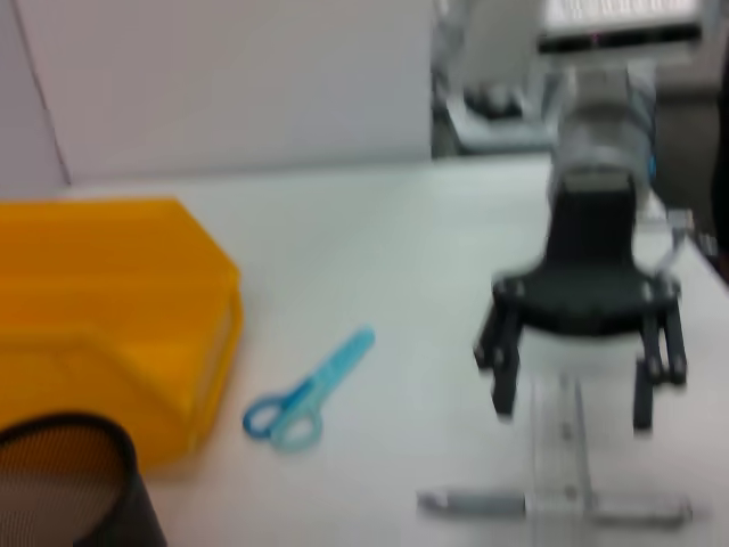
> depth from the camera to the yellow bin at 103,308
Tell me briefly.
Maybe 48.9 cm.
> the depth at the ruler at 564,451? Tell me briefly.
Looks like 39.5 cm.
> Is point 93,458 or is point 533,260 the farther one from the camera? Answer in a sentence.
I think point 533,260.
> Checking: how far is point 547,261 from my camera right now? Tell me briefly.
About 36.3 cm from the camera.
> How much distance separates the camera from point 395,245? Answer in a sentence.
I'd estimate 61.3 cm.
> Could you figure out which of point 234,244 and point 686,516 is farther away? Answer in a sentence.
That would be point 234,244.
